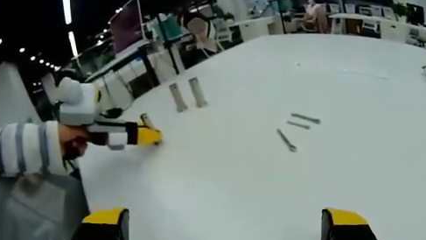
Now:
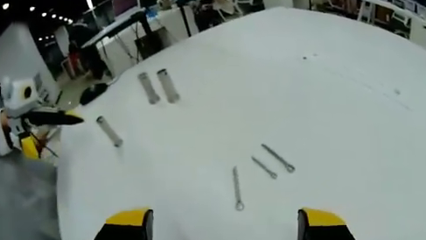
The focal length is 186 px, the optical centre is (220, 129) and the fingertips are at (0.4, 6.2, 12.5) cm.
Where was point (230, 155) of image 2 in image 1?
[260, 136]
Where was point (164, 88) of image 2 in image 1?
[194, 94]
